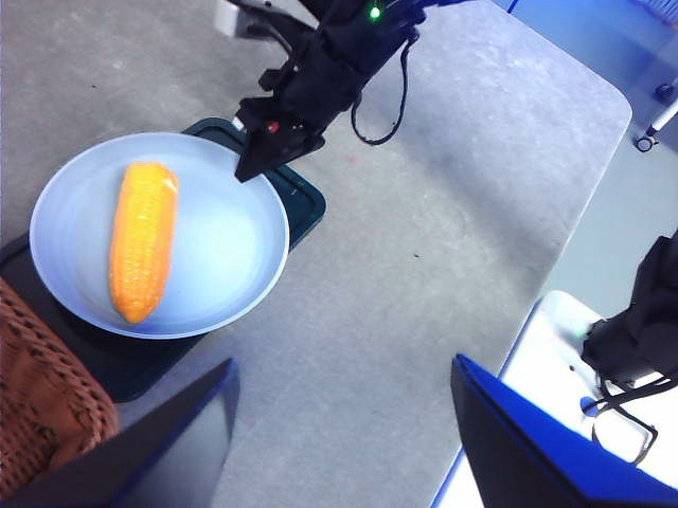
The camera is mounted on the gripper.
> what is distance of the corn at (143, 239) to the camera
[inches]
around 15.1 in
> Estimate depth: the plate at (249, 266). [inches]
around 17.3 in
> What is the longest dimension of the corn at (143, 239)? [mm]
around 141 mm
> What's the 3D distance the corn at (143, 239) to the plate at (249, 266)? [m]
around 0.094 m
